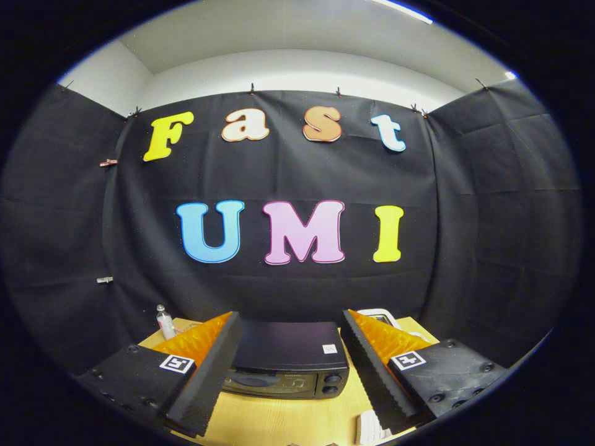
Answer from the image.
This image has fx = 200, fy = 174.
Figure out whether the black toaster oven @ (x=287, y=359) or the spot at pixel (x=372, y=298) is nearer the camera.
=> the black toaster oven @ (x=287, y=359)
Along the viewing direction, how far away is the spot at pixel (x=354, y=329)?
=> about 10.7 cm
Quick one: depth of the spot at pixel (x=308, y=99)?
=> about 95.4 cm
Find the depth of the spot at pixel (x=193, y=191).
=> about 83.8 cm
Find the depth of the spot at pixel (x=344, y=274).
=> about 89.8 cm
